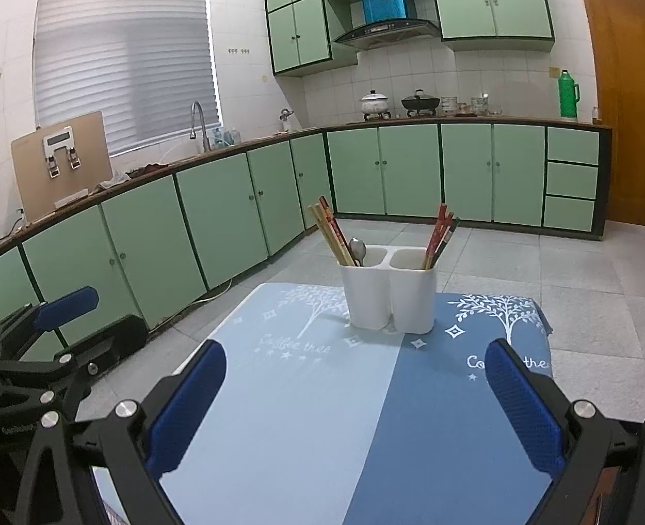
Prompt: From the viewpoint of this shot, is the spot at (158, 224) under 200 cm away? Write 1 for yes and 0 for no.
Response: 1

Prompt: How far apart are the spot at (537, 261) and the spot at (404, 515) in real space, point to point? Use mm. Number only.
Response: 1735

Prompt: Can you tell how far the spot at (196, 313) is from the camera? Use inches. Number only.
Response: 65.2

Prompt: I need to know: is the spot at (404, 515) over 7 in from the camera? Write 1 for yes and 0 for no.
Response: 1

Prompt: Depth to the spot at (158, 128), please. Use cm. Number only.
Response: 182.0

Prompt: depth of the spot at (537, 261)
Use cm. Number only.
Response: 150.7

